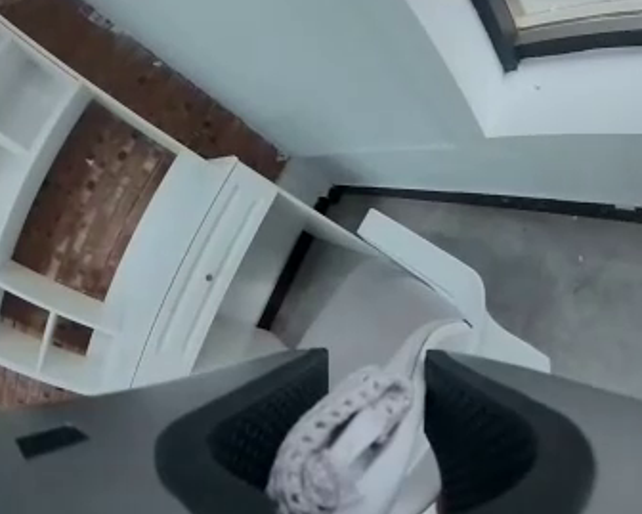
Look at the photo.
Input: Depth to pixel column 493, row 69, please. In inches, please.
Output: 22.2
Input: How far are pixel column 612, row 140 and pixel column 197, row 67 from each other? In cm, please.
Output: 134.8
